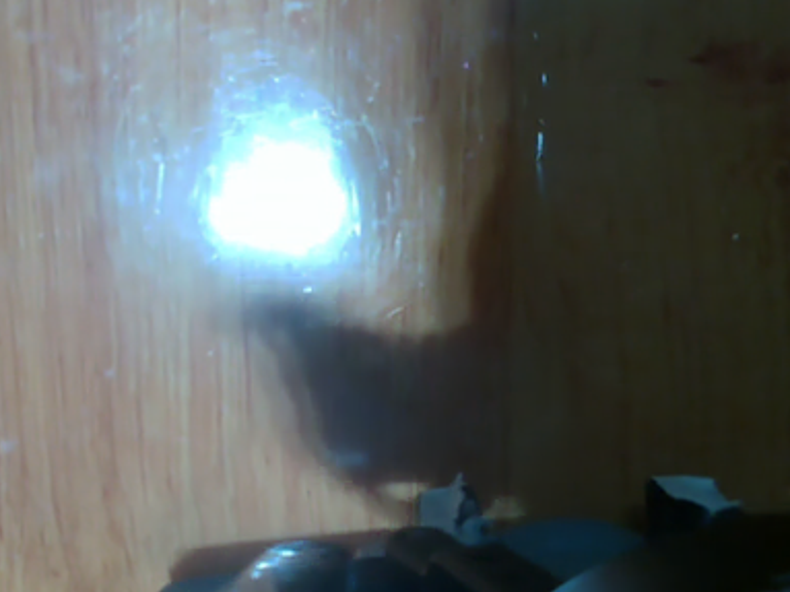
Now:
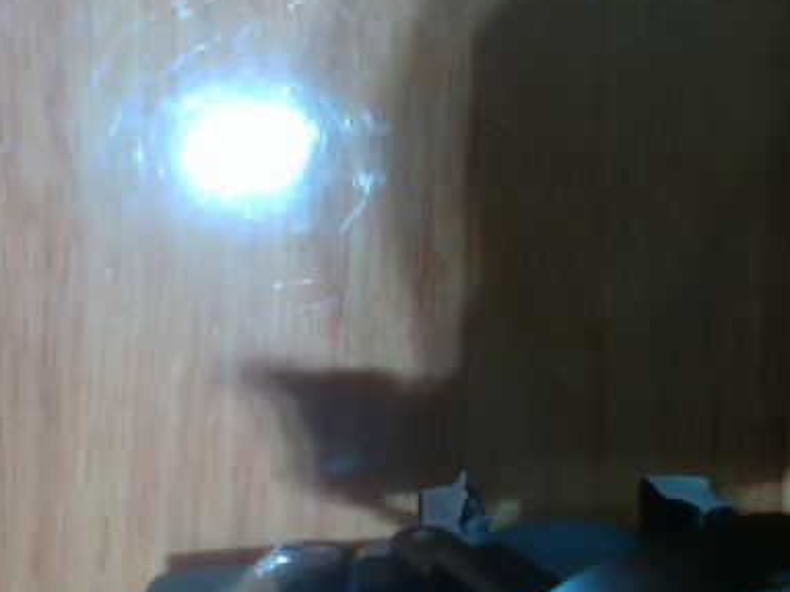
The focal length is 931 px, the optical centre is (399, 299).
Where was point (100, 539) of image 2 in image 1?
out of view
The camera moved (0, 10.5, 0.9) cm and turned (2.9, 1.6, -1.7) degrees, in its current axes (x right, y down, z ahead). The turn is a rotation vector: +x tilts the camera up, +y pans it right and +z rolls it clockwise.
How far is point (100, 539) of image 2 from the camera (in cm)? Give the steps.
Same point in image 1: out of view, so can't triangulate
Estimated depth ≈ 24.2 cm
